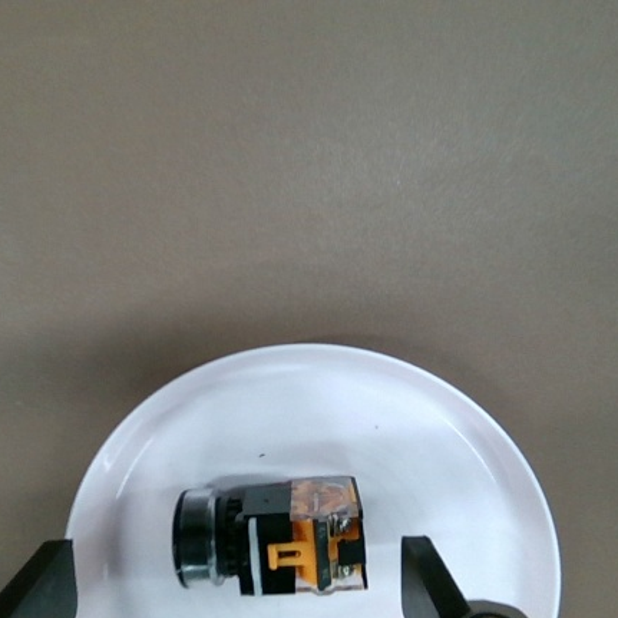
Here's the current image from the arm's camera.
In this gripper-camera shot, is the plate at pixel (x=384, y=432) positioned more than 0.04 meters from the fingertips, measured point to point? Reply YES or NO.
YES
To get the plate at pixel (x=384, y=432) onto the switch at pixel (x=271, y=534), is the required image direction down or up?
down
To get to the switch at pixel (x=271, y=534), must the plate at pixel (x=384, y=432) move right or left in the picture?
left
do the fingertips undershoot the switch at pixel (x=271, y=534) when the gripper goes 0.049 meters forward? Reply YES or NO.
NO
